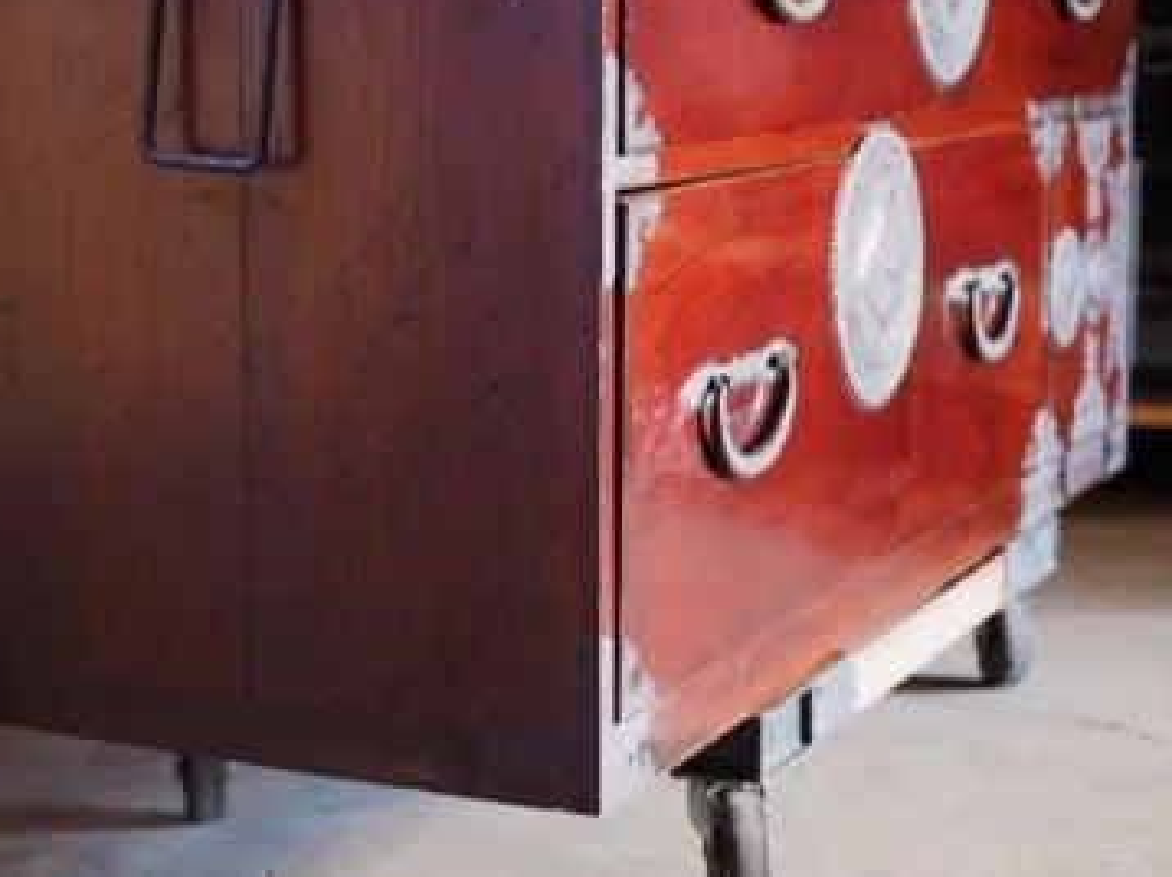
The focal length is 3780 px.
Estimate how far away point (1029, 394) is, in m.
2.550
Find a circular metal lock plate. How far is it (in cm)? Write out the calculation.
Pixel: (879, 266)
Endpoints: (872, 410), (882, 129)
Size in the image = √((882 - 872)² + (410 - 129)²) = 281 px
Physical size ≈ 16.8 cm
Distance = focal length · physical size / size in the image = 3780 · 16.8 / 281 = 226.0 cm
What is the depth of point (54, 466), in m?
2.102
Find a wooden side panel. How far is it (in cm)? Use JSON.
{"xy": [440, 273], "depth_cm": 196.7}
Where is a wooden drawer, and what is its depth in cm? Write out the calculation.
Pixel: (810, 404)
Endpoints: (633, 711), (954, 142)
Size in the image = √((954 - 633)² + (711 - 142)²) = 653 px
Physical size ≈ 36.9 cm
Distance = focal length · physical size / size in the image = 3780 · 36.9 / 653 = 213.6 cm
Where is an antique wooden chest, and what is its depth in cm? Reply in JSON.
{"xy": [486, 240], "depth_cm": 195.2}
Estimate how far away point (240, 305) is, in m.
2.031
